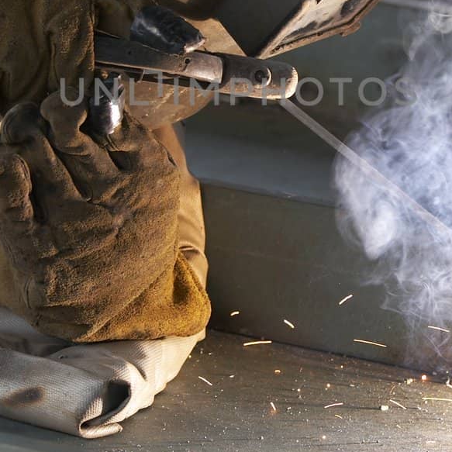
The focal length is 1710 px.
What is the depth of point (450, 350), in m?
1.436
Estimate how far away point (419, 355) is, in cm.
144.7
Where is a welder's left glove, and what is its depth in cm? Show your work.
Pixel: (88, 230)
Edge pixels: (16, 106), (150, 336)
Apparent size = sqrt((150 - 16)^2 + (336 - 106)^2) = 266 px
Physical size: about 18.6 cm
Distance from the camera = focal length * physical size / apparent size = 1710 * 18.6 / 266 = 119.6 cm
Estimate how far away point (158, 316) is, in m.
1.282
